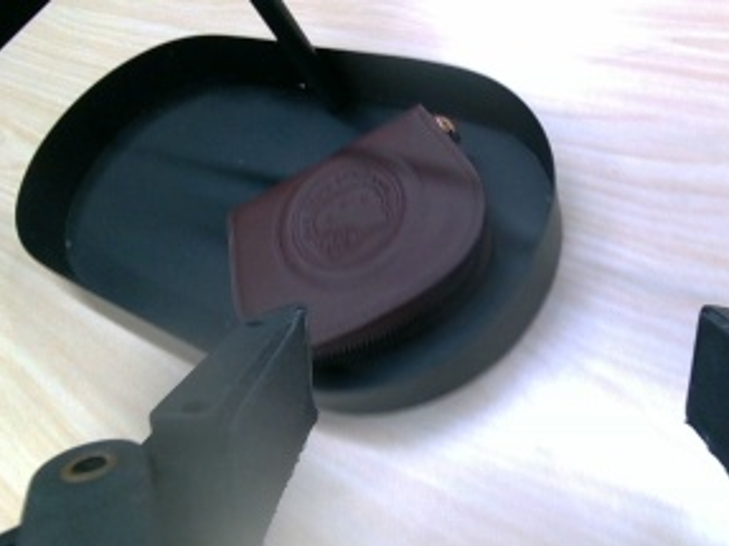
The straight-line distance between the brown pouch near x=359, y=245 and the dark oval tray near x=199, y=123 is 18 cm.
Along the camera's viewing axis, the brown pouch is 21 cm out.
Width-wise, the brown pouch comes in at 10 cm.
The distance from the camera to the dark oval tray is 32 cm.
